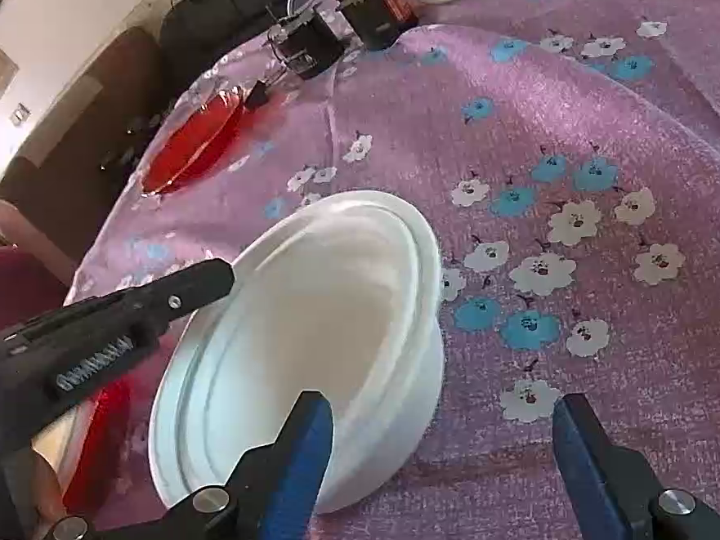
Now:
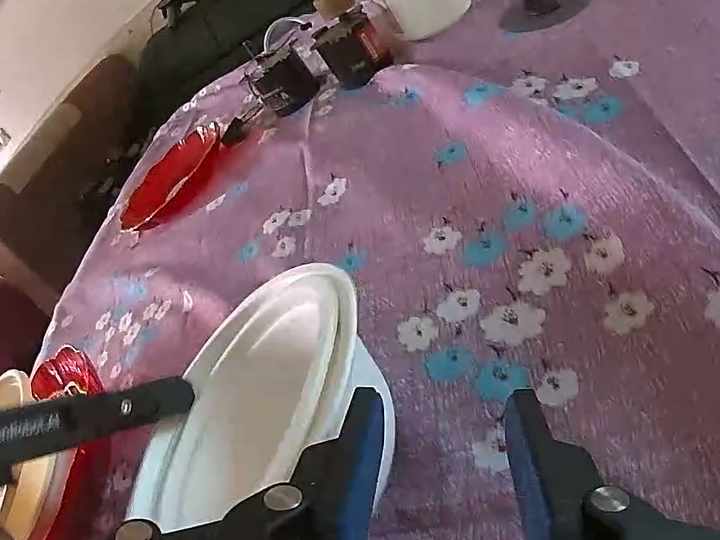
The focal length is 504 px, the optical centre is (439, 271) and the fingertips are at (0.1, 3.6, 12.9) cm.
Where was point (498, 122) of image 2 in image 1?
[525, 78]
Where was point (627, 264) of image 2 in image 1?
[658, 216]
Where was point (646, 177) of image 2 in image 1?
[678, 129]
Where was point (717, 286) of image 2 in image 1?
out of view
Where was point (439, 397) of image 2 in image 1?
[466, 348]
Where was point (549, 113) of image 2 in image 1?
[578, 68]
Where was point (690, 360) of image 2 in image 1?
out of view
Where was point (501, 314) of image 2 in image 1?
[530, 265]
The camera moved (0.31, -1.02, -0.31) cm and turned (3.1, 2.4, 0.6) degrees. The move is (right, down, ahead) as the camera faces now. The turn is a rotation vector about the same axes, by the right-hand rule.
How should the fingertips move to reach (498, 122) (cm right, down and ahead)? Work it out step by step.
Same point in image 1: (525, 78)
Lens distortion: too large to triangulate
Depth by eye ≈ 27.9 cm
Right of the camera ≈ 3.3 cm
Down from the camera ≈ -8.6 cm
Offset = (right, down, depth) − fingertips = (3.3, -8.6, 27.9) − (0.1, 3.6, 12.9) = (3.2, -12.2, 15.0) cm
If I closed now, would that point be between the fingertips? no
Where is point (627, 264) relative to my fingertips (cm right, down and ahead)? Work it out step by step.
Same point in image 1: (658, 216)
Lens distortion: too large to triangulate
Depth by eye ≈ 20.4 cm
Right of the camera ≈ 8.0 cm
Down from the camera ≈ -0.3 cm
Offset = (right, down, depth) − fingertips = (8.0, -0.3, 20.4) − (0.1, 3.6, 12.9) = (7.9, -3.9, 7.5) cm
If I closed now, would that point be between the fingertips? no
